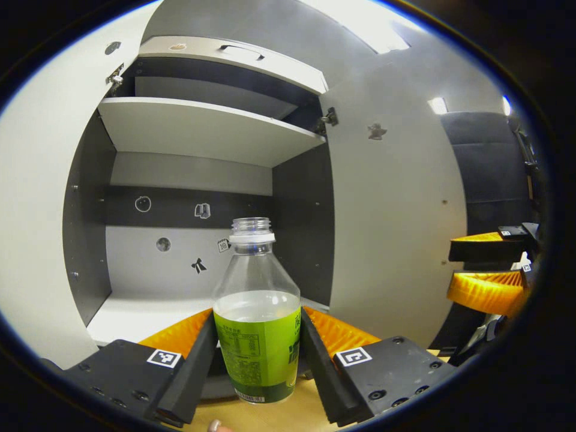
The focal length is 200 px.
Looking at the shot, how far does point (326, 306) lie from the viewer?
39.7cm

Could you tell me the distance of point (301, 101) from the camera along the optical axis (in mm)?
474

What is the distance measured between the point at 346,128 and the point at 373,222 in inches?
9.22

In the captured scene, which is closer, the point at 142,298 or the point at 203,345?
the point at 203,345

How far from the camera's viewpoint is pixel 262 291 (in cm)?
11.0

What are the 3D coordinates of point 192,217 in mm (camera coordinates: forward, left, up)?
(462, 250, -4)

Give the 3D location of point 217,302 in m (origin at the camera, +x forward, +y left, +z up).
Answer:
(0.110, 0.045, -0.066)

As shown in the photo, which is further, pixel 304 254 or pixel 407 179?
pixel 304 254

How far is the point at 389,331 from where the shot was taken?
248 millimetres

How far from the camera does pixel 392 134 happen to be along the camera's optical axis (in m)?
0.284

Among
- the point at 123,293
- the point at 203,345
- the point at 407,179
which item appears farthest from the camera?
the point at 123,293

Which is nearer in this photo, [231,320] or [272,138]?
[231,320]

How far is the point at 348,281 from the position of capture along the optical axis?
13.75 inches

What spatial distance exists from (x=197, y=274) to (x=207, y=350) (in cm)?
42.9

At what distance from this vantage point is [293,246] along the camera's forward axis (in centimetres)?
52.4

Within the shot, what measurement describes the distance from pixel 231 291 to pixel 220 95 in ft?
1.820

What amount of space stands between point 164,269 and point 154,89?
1.853 ft

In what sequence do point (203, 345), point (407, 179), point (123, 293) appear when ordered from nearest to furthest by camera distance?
1. point (203, 345)
2. point (407, 179)
3. point (123, 293)

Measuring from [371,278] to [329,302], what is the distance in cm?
13.7

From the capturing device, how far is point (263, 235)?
0.399 feet

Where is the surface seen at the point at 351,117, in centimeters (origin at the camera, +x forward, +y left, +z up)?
(35.6, -15.0, 24.3)

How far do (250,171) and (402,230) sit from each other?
0.468 meters

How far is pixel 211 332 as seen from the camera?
0.336 feet
